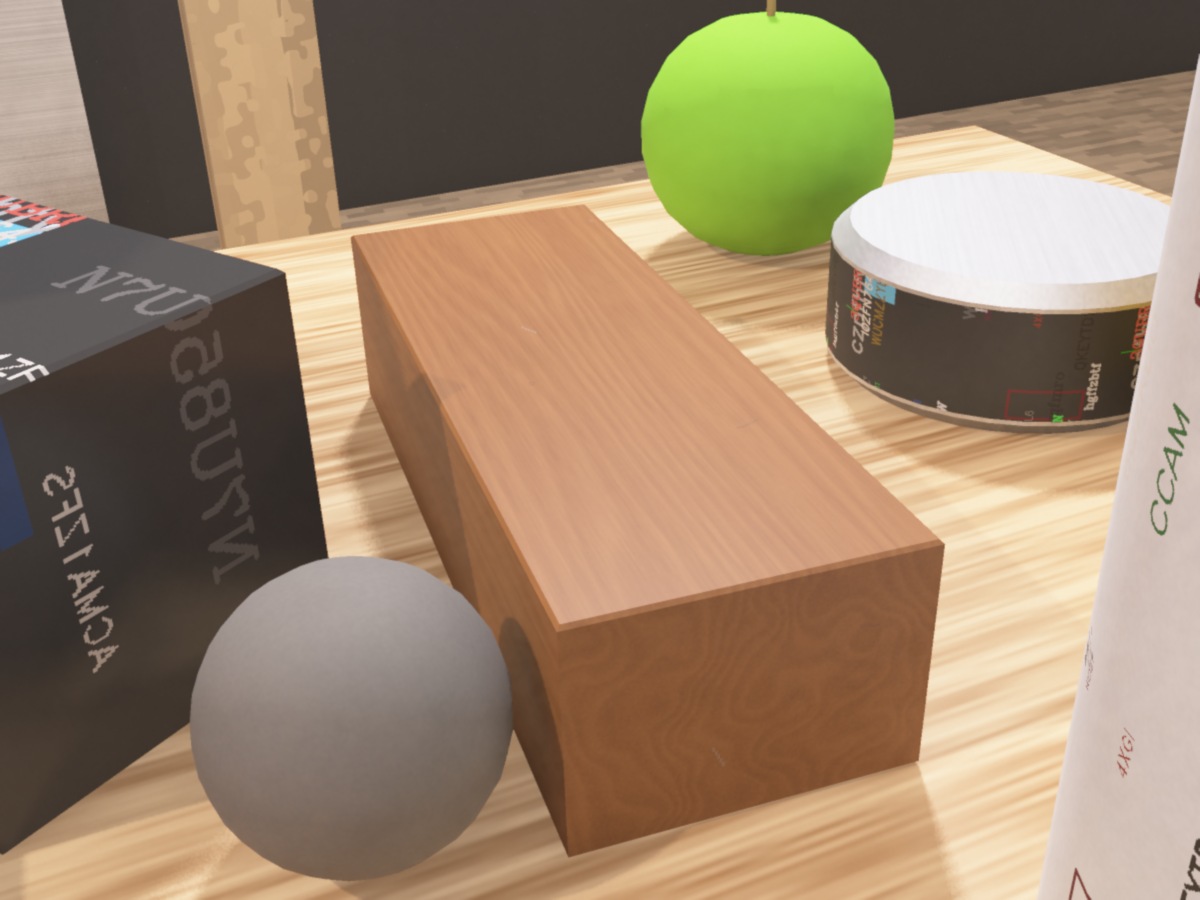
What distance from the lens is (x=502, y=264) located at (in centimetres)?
27.3

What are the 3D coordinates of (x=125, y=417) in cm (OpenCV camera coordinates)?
(-6.6, -0.5, 18.2)

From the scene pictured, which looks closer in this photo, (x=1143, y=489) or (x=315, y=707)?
(x=1143, y=489)

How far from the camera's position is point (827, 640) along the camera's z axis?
0.18m

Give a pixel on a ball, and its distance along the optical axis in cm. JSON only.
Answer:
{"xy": [351, 718], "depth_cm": 15.6}

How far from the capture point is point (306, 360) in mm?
329

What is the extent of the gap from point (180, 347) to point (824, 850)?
115 millimetres

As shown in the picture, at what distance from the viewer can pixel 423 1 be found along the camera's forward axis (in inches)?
99.05

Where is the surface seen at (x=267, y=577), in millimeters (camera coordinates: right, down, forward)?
(-54, 21, 214)

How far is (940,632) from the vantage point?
0.23m

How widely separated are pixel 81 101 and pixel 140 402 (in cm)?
208.9

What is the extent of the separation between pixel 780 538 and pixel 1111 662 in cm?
6.3

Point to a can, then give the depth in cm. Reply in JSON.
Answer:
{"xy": [996, 298], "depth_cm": 27.0}

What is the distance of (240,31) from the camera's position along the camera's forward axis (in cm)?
156.1

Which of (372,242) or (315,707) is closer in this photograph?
(315,707)

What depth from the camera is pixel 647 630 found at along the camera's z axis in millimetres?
167

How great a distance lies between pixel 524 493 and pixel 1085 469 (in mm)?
138

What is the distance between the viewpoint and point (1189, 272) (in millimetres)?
102

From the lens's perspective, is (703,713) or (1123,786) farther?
(703,713)
